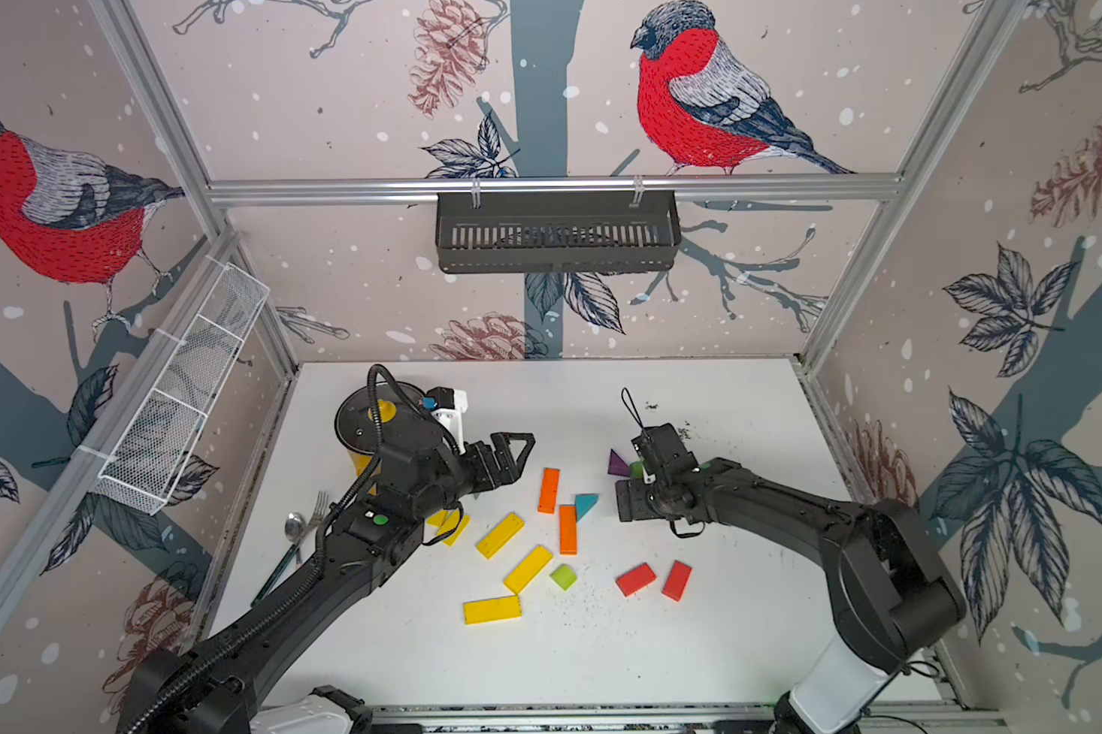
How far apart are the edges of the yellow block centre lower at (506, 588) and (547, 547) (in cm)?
9.6
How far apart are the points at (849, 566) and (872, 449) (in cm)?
69.7
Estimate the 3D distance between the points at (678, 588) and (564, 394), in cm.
52.0
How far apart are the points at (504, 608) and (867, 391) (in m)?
0.835
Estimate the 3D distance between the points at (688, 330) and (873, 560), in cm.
80.8
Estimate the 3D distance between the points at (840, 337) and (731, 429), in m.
0.333
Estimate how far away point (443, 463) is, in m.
0.607
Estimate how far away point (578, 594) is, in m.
0.896
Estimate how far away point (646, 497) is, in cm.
85.2
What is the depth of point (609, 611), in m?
0.876
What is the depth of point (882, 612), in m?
0.465
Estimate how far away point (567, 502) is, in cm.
100.2
